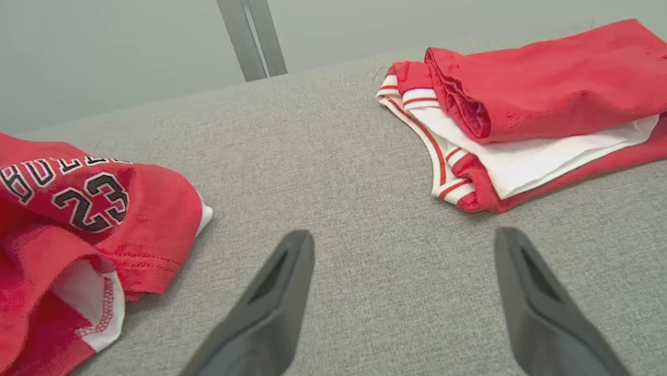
- Which object lies further away from the lens, the spot at pixel (515, 80) or the spot at pixel (557, 330)?
= spot at pixel (515, 80)
- I'd like the distance from the camera to the spot at pixel (12, 317). [mm]
= 224
- Give an estimate of the distance between the spot at pixel (489, 283) and the spot at pixel (557, 330). [mm]
= 152
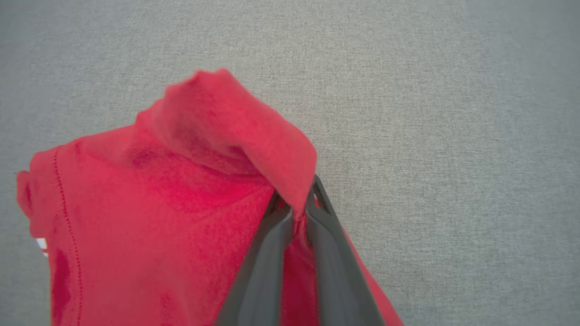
- Which object lies further away from the lens, the spot at pixel (367, 139) or the spot at pixel (215, 45)?
= spot at pixel (215, 45)
- I'd like the distance from the camera to the spot at pixel (504, 117). [mm]
= 186
- Give an estimate of the distance between the spot at pixel (438, 79) and the spot at pixel (504, 117). [mm]
= 64
